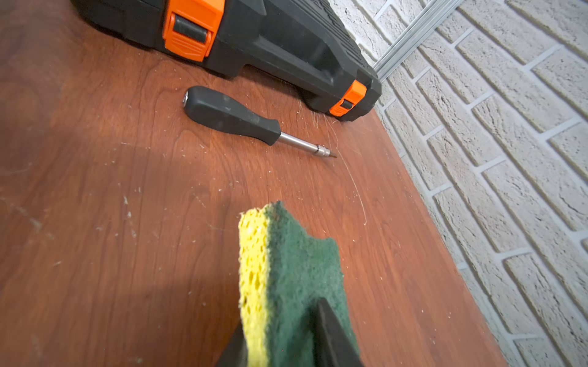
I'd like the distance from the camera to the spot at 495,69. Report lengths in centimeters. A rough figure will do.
Roughly 40 cm.
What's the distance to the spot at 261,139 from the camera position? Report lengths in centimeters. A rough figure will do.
Roughly 21 cm.
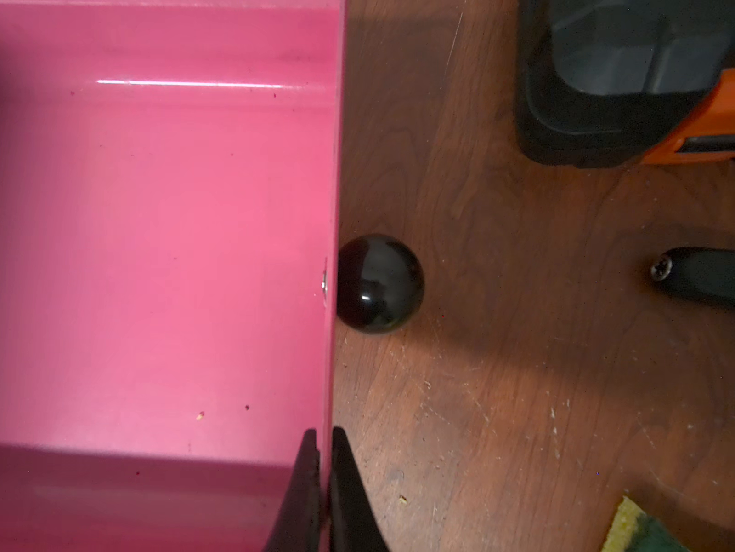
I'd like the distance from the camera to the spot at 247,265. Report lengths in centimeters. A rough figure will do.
Roughly 14 cm.
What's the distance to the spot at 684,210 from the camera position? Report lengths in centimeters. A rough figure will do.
Roughly 19 cm.
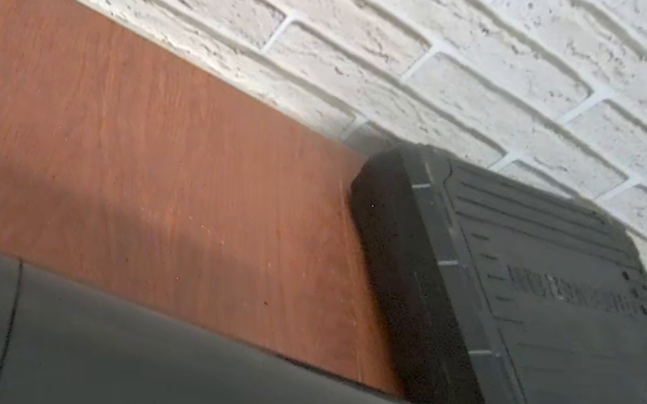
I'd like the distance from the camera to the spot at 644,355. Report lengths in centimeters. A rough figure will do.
Roughly 60 cm.
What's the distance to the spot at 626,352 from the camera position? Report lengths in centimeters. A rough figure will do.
Roughly 58 cm.
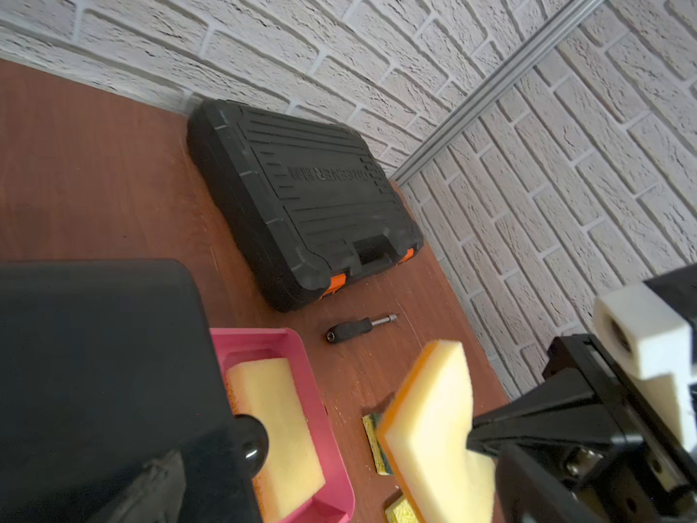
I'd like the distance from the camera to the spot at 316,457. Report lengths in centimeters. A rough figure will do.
Roughly 31 cm.
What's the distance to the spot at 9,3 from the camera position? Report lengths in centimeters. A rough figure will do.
Roughly 34 cm.
